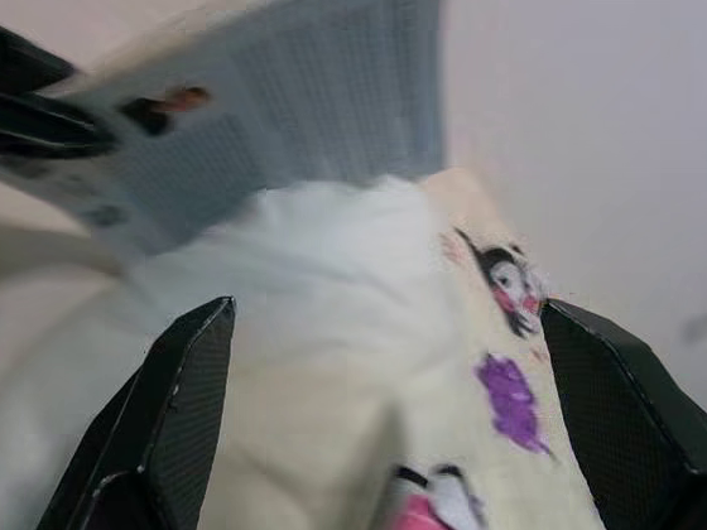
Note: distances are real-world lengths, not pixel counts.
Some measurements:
What is the direct line distance between the point at 366,4 and the point at 326,81? Answer in a sentence. The Euclidean distance from the point at 366,4 to the point at 326,81 measures 40 mm.
In this picture, how far from the camera is the point at 562,332? Answer in a sentence. The point at 562,332 has a depth from the camera of 101 mm.
Estimate how far from the lens the point at 230,154 is. Answer in a sentence. By my estimate, the point at 230,154 is 249 mm from the camera.
I'm trying to figure out if the point at 366,4 or the point at 511,217 is closer to the camera. Which? Answer in a sentence. Weighing the point at 366,4 against the point at 511,217 for camera distance, the nearer is the point at 366,4.
